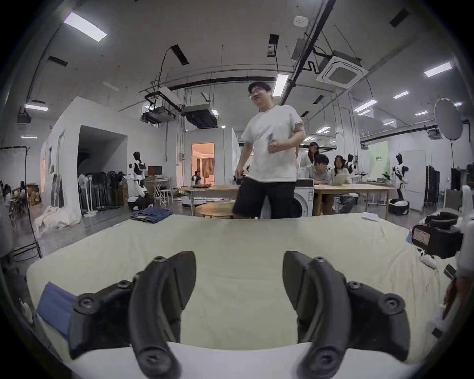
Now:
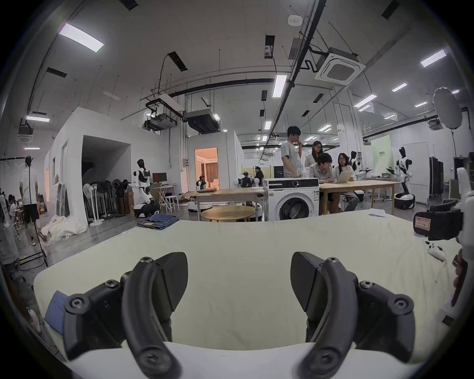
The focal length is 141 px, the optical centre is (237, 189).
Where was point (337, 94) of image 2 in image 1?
[338, 97]
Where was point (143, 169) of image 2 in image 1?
[139, 161]
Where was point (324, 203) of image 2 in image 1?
[317, 204]
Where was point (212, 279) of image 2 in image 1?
[204, 275]
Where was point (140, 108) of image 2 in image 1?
[139, 100]
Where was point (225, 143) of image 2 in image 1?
[222, 139]
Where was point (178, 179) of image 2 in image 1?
[173, 173]
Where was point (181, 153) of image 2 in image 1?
[177, 147]
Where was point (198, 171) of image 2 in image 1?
[194, 166]
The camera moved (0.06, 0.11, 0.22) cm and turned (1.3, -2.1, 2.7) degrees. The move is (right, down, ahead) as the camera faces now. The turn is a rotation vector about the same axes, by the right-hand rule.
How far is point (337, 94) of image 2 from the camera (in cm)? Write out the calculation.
Match in image 1: (338, 97)
Lens distortion: too large to triangulate
Depth ≈ 392.6 cm
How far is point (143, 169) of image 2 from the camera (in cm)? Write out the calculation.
Match in image 1: (139, 161)
Lens distortion: too large to triangulate
Depth ≈ 315.8 cm
